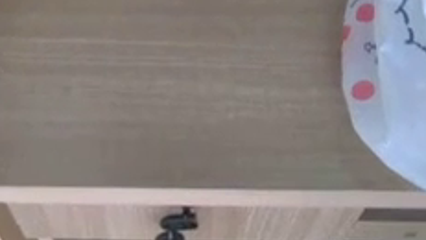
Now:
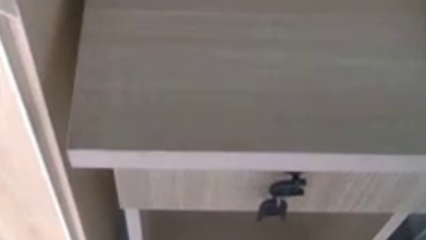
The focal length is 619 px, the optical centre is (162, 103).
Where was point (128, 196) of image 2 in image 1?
[30, 228]
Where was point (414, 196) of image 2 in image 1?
[320, 228]
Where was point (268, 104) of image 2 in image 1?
[154, 136]
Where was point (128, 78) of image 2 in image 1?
[13, 109]
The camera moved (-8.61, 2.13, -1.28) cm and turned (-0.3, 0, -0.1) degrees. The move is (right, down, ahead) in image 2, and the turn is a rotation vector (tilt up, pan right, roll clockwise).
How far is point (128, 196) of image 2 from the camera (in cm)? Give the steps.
Same point in image 1: (30, 228)
Lens distortion: small
With the camera's turn undone = (30, 228) rotated by (0.3, 0, 0.1) degrees = (30, 224)
Parallax in x = 30 - 128 = -98 px
Pixels from centre = 30 - 162 = -132 px
Depth = (focal length * move right - pixels from centre * move ahead) / parallax = (619 * (-8.61) - (-132) * (-1.28)) / (-98) = (-5329.59 - 168.96) / (-98) = -5498.55 / (-98) = 56.1 cm
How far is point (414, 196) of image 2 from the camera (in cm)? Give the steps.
Same point in image 1: (320, 228)
Lens distortion: small
With the camera's turn undone = (320, 228) rotated by (0.3, 0, 0.1) degrees = (320, 225)
Parallax in x = 320 - 414 = -94 px
Pixels from centre = 320 - 162 = 158 px
Depth = (focal length * move right - pixels from centre * move ahead) / parallax = (619 * (-8.61) - 158 * (-1.28)) / (-94) = (-5329.59 - (-202.24)) / (-94) = -5127.35 / (-94) = 54.5 cm
